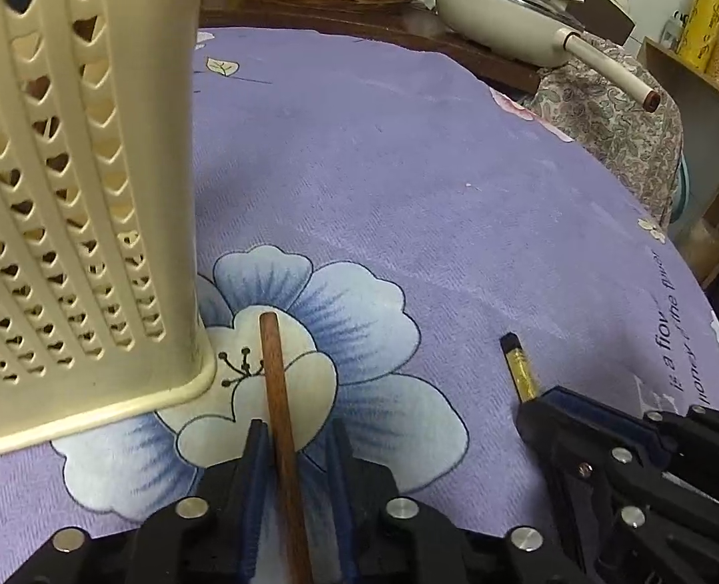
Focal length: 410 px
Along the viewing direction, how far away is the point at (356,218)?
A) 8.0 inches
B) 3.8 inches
A)
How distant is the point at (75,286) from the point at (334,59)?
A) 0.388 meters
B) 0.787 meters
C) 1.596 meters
A)
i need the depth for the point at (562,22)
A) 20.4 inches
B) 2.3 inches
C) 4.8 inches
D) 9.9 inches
A)
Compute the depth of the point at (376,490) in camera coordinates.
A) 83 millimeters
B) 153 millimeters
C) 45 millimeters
A)
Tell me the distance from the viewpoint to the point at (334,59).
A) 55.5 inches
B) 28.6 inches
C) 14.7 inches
C)
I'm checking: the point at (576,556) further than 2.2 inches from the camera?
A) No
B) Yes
B)
